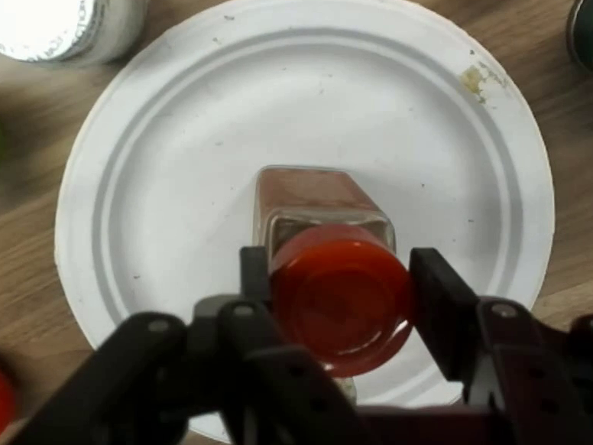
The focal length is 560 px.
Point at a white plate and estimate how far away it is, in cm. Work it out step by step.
Position in the image: (312, 75)
Edges: (63, 179), (540, 135)
Span in the image = √((540 - 63)² + (179 - 135)²) = 479 px
True span ≈ 20.1 cm
Distance from the camera = focal length × true span / span in the image = 560 × 20.1 / 479 = 23.5 cm
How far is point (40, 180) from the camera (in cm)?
26.0
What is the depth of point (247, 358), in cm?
10.1
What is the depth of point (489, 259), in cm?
26.0
